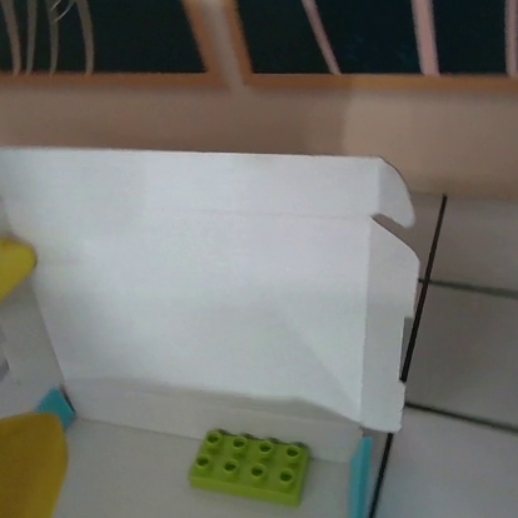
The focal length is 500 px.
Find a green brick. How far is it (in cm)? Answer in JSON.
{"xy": [243, 466], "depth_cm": 28.5}
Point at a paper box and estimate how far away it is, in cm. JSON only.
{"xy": [229, 292], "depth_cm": 25.7}
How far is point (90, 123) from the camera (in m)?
0.522
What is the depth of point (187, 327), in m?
0.274
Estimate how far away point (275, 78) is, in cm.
40.3
